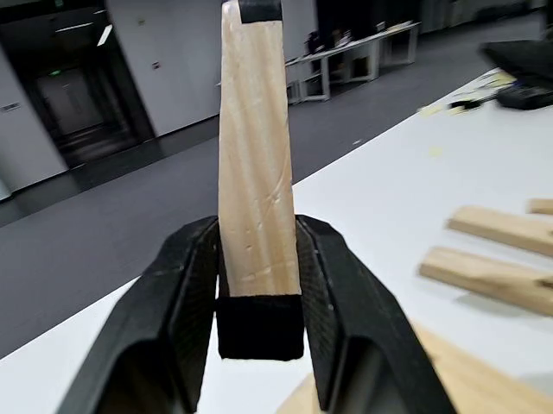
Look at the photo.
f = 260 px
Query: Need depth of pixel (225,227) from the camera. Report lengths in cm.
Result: approx. 9.4 cm
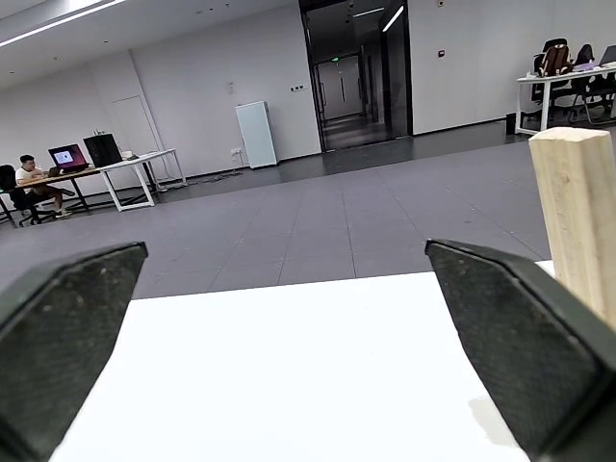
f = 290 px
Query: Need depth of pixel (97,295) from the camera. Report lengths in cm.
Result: approx. 7.6 cm
